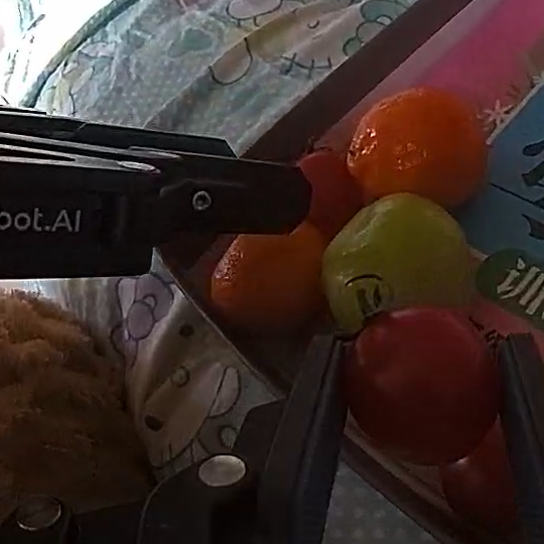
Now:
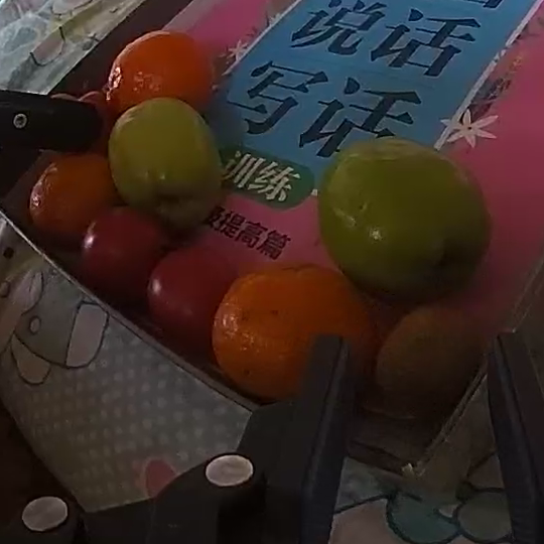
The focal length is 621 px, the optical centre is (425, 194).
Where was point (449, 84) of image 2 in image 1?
out of view
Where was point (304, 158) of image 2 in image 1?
out of view
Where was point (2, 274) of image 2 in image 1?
[177, 356]
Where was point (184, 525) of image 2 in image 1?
on the gripper
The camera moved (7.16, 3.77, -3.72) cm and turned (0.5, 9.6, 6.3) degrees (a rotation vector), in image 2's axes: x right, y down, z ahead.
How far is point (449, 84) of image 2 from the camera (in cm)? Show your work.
Same point in image 1: out of view, so can't triangulate
Depth ≈ 23.1 cm
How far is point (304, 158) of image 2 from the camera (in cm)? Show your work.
Same point in image 1: out of view, so can't triangulate
Depth ≈ 22.0 cm
